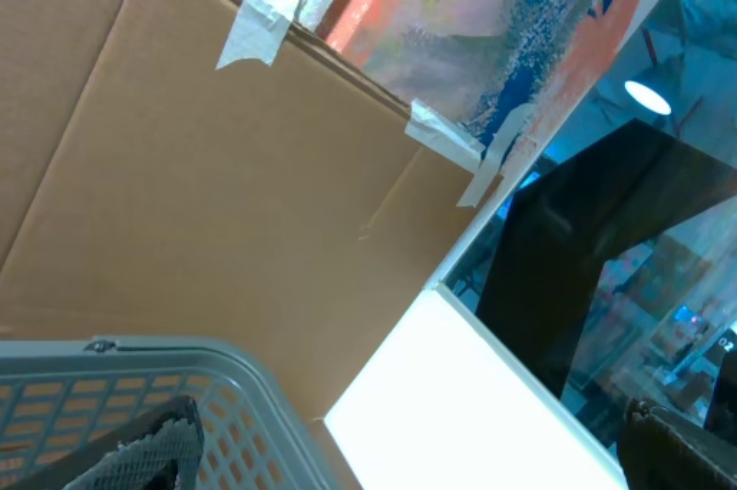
[request] How far from the camera would you say the grey basket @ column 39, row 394 is?
[reply] 392 mm
[request] Relative to the hand, does the grey basket fall on the left or right?
[reply] Left
